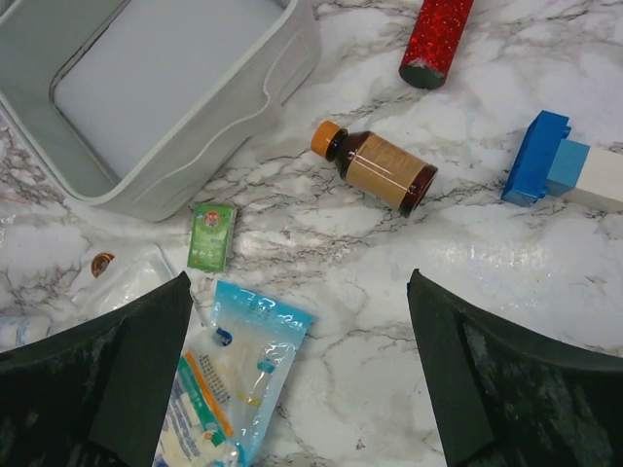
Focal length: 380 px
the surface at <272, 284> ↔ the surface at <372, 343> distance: 9.9 centimetres
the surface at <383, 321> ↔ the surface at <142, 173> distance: 22.2 centimetres
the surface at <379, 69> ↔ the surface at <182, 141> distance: 18.2 centimetres
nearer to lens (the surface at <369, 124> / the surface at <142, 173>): The surface at <142, 173>
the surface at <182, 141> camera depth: 28.8 centimetres
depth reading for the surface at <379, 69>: 33.9 centimetres
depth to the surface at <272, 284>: 33.8 centimetres
